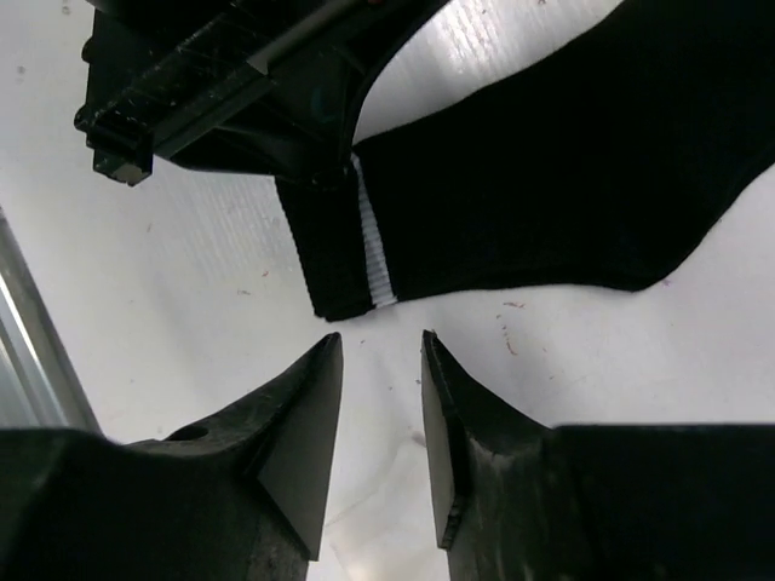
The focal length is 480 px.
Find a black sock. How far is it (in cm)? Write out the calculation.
Position in the image: (585, 170)
Edges: (563, 49), (573, 282)
Size in pixels = sqrt((573 - 563)^2 + (282 - 49)^2) = 233 px
Actual size ≈ 9.3 cm
Depth = focal length * actual size / size in pixels = 480 * 9.3 / 233 = 19.2 cm
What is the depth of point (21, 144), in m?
0.242
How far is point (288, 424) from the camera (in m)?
0.085
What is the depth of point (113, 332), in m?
0.242
